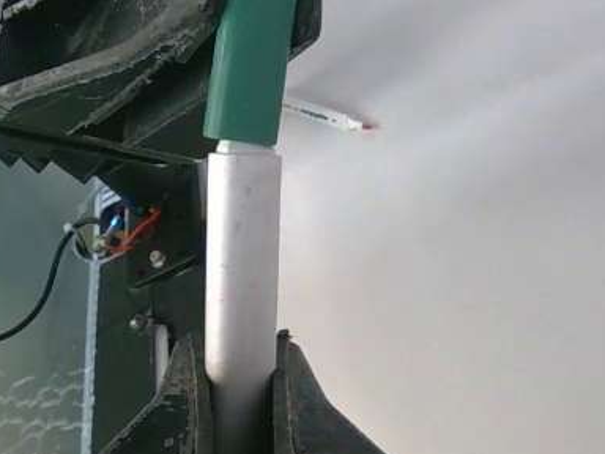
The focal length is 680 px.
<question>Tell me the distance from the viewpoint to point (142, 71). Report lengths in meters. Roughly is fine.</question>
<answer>0.13 meters</answer>
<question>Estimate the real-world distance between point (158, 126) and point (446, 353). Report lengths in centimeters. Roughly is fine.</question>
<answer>28 centimeters</answer>
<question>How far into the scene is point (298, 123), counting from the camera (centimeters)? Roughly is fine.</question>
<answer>57 centimeters</answer>
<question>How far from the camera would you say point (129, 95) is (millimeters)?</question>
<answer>139 millimeters</answer>
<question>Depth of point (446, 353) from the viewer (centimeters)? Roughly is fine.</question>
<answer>39 centimeters</answer>
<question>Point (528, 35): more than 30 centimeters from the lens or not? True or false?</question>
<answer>True</answer>
